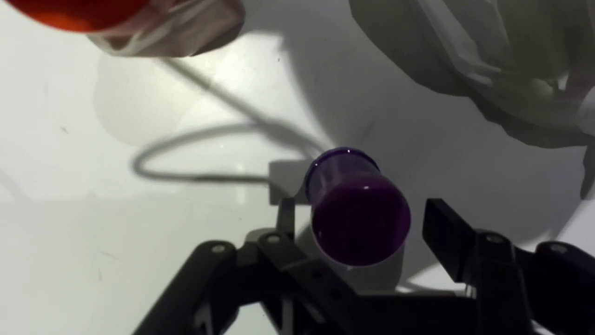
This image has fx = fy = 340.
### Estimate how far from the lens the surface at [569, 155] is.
20.3 cm

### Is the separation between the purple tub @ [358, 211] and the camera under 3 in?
no

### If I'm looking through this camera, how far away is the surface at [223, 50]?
17.8 cm

